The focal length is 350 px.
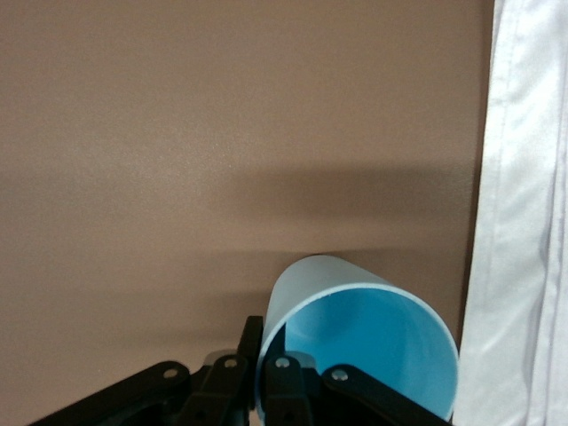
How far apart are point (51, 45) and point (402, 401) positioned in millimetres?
241

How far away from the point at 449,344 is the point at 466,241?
3.56 inches

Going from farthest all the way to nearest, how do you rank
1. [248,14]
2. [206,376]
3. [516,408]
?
1. [516,408]
2. [248,14]
3. [206,376]

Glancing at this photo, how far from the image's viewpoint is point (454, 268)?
203mm

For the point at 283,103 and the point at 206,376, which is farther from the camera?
the point at 283,103

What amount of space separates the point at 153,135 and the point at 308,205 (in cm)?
9.8

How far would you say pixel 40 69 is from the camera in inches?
7.59

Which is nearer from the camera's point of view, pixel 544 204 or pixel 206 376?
pixel 206 376

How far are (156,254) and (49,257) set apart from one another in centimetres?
6.5

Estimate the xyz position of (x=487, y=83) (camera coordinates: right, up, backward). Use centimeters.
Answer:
(11.3, 7.5, -19.2)

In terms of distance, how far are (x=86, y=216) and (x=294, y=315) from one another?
13.6 centimetres

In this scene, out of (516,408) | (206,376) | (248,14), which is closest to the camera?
(206,376)

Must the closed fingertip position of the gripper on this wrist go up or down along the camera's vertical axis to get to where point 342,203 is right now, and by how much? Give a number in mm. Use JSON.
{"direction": "up", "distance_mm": 70}

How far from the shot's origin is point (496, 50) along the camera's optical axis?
0.187 meters

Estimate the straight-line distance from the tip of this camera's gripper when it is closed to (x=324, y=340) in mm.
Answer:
56

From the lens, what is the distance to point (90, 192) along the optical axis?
0.200 m

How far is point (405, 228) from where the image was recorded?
0.660ft

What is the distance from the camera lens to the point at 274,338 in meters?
0.135

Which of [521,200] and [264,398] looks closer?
[264,398]

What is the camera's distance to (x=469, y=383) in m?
0.209

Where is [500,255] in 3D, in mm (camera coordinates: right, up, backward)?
(125, -23, -201)

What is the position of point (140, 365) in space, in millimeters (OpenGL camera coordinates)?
(-91, -92, -212)

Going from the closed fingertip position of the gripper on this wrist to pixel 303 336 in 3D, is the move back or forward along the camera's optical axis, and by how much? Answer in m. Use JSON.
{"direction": "forward", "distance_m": 0.043}

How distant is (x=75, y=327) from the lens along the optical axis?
20.9 centimetres

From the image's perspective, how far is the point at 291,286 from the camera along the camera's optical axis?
15.4cm

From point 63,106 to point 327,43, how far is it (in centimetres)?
15.4

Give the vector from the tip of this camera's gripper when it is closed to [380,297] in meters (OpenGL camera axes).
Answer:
(0.063, 0.017, -0.028)
